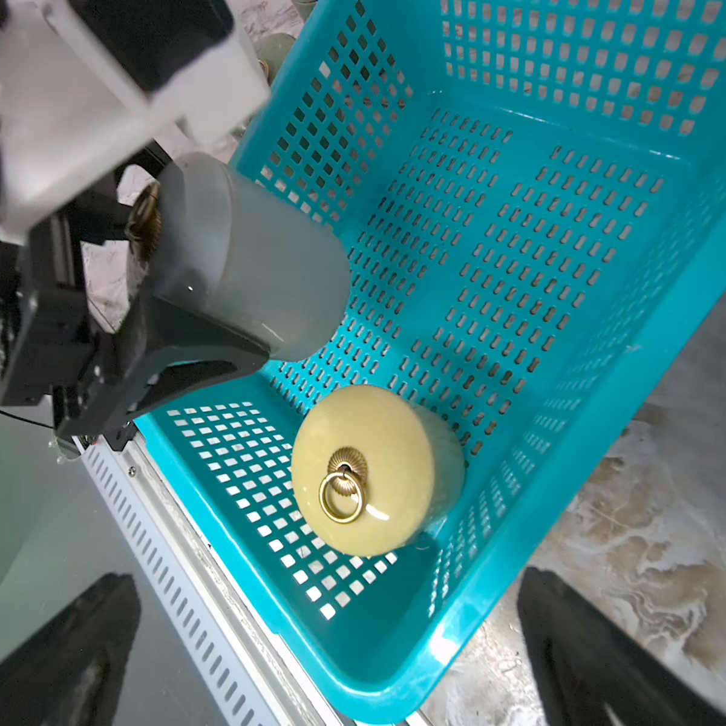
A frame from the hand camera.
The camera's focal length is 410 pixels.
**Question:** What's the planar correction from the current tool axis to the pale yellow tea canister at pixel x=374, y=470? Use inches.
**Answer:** right: 0.8 / down: 1.7

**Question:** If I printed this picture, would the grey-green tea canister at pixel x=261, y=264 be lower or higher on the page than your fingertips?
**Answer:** higher

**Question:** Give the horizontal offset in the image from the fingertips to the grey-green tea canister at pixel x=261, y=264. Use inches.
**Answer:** left: 1.2

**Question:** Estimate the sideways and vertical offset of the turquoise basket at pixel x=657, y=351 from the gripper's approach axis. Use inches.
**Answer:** right: 4.4 / up: 1.1

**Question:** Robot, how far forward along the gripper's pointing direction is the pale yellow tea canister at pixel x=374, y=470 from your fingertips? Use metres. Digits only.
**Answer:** 0.091

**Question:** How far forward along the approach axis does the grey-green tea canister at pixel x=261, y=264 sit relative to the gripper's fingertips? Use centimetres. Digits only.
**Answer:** 10.4

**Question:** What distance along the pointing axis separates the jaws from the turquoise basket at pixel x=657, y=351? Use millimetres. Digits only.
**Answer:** 66

